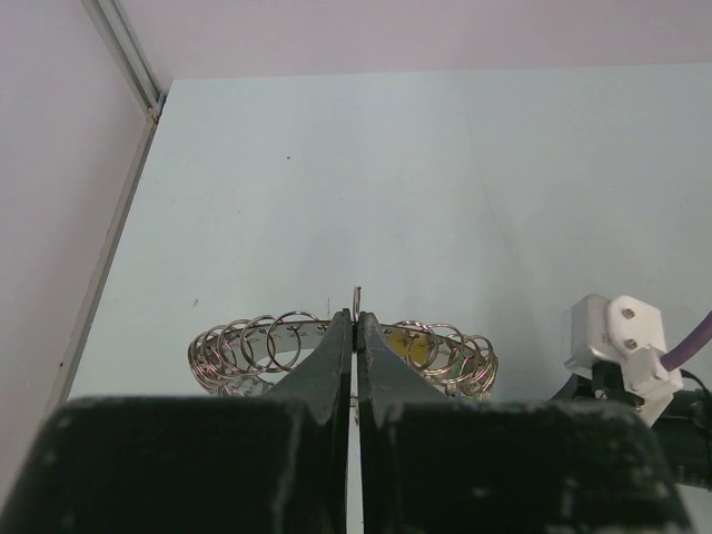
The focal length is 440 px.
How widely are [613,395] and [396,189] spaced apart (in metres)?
0.348

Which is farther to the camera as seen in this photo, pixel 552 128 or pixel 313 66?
pixel 313 66

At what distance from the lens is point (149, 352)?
0.417 m

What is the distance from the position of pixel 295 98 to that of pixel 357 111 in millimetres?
93

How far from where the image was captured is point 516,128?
0.573 m

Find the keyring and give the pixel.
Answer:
(250, 348)

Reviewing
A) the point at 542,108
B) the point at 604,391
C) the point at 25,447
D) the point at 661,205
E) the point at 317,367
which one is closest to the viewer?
the point at 317,367

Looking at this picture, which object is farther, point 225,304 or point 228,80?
point 228,80

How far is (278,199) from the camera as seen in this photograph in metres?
0.514

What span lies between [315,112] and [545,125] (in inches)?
12.18

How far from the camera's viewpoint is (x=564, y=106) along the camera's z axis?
593 mm

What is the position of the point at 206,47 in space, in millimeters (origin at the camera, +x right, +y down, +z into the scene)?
(-213, -310, 598)

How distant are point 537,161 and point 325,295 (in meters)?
0.319

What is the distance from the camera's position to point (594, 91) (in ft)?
1.992

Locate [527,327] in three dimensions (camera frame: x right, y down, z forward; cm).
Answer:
(16.5, 5.6, 42.6)

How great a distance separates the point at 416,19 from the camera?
0.569m

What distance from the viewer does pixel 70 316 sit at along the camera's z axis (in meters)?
0.474

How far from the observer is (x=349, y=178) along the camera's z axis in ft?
1.740
